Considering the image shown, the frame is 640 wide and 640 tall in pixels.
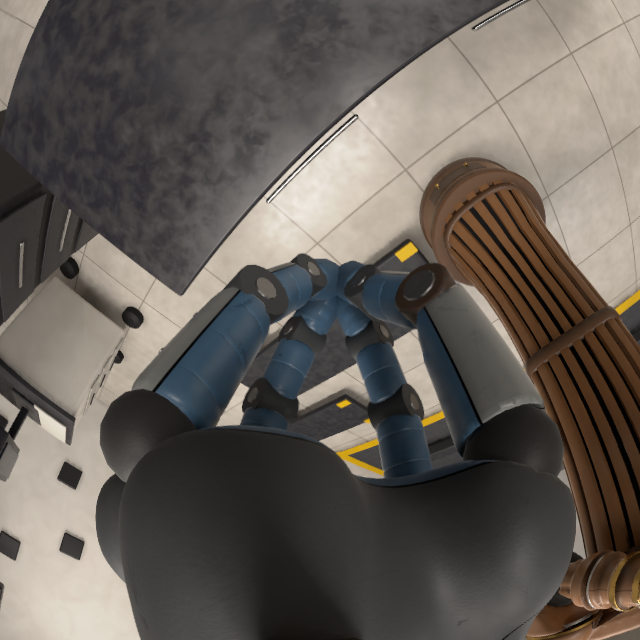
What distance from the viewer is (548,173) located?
113.8 centimetres

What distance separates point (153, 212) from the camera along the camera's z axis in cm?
55.9

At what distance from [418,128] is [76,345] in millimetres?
2324

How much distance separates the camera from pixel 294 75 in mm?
382

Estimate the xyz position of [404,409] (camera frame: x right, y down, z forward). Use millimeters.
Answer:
(39, 42, 132)

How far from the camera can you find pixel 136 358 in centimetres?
237.4

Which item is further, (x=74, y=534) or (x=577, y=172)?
(x=74, y=534)

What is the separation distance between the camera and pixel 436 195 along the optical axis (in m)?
1.178

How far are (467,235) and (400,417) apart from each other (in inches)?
45.74

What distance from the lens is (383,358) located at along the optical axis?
0.148 metres

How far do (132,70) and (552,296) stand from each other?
128.4 centimetres

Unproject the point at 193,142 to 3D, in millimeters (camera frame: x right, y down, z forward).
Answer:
(-238, -334, 462)

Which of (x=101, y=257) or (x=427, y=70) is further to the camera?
(x=101, y=257)

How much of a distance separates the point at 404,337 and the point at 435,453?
5.431 feet

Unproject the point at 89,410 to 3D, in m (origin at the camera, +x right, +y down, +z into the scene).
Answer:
(-2.910, 1.142, 2.890)

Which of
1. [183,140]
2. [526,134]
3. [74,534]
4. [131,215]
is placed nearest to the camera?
[183,140]

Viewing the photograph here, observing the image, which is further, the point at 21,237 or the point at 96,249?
the point at 96,249

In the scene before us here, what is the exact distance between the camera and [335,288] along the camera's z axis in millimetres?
155

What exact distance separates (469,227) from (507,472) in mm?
1255

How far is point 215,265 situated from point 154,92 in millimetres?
1348

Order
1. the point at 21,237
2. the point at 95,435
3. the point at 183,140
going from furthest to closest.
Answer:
1. the point at 95,435
2. the point at 21,237
3. the point at 183,140

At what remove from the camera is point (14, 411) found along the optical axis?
206.9 centimetres

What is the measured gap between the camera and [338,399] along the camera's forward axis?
2.294 m
